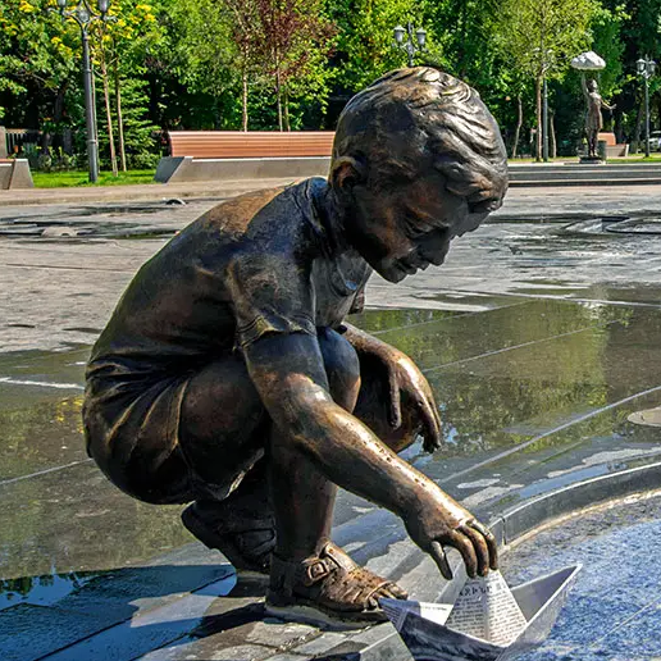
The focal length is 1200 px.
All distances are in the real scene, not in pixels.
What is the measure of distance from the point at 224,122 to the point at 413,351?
150 ft

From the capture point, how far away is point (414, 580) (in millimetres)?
3127

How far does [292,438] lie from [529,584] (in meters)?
0.64

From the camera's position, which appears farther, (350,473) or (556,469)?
(556,469)

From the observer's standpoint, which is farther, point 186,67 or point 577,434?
point 186,67

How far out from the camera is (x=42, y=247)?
45.4ft

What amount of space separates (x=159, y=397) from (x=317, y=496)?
44cm

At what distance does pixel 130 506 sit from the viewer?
13.0 ft

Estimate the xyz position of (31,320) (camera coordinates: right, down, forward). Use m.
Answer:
(-2.02, -0.07, 8.19)

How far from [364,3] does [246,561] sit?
4635cm

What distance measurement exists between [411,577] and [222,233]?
1.07 metres

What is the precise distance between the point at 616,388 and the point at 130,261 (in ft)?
23.6

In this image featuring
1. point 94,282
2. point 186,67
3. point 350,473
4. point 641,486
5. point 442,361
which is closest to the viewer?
point 350,473

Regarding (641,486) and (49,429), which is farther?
(49,429)

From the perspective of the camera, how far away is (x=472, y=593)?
248 cm

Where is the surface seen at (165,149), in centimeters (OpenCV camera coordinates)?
(-648, -714, 4759)

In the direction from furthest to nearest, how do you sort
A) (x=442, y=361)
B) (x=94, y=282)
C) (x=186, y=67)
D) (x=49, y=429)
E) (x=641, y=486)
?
(x=186, y=67)
(x=94, y=282)
(x=442, y=361)
(x=49, y=429)
(x=641, y=486)

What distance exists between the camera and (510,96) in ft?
186

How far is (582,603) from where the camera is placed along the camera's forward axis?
10.2ft

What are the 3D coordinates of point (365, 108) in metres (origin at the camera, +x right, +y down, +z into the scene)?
(0.07, -0.47, 2.56)

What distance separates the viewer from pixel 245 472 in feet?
10.1

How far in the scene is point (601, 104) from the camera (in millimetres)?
41341

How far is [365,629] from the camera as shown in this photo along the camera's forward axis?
9.10 ft
